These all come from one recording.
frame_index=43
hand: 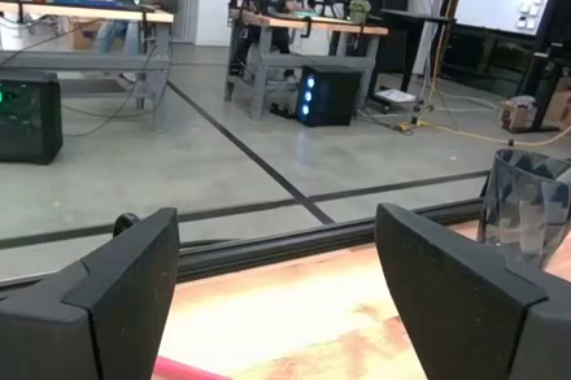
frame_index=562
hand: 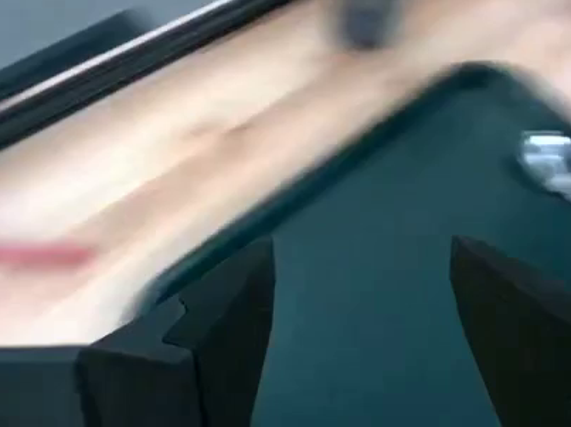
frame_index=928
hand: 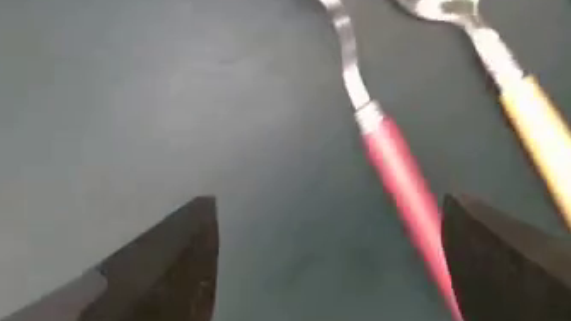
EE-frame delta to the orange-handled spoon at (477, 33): Right by 7 cm, up by 1 cm and forward by 13 cm.
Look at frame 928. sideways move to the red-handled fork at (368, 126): Right by 3 cm.
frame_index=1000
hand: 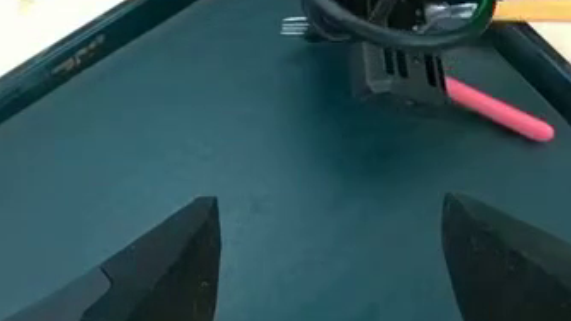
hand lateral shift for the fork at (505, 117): Right by 14 cm.
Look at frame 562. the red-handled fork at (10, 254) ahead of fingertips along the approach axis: 20 cm.
